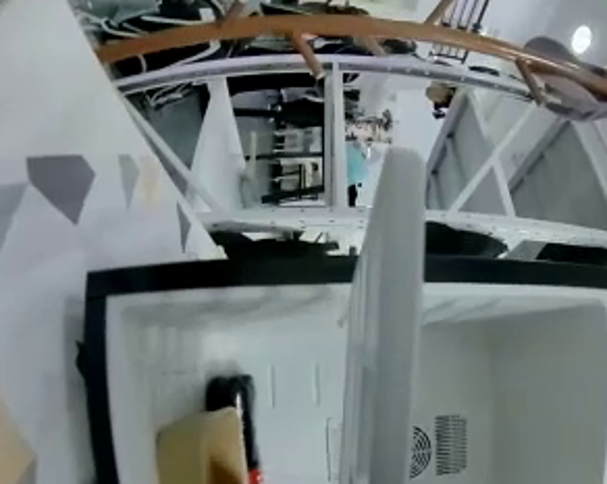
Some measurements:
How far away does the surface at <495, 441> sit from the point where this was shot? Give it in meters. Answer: around 0.319 meters
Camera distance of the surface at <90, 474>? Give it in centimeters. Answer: around 18.9 centimeters
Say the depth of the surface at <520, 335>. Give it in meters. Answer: around 0.311 meters
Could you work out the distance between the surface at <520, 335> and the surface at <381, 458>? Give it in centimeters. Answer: around 35.0 centimeters
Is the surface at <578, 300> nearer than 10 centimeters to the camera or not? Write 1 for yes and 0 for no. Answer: 0
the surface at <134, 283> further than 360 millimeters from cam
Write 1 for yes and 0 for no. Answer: 0
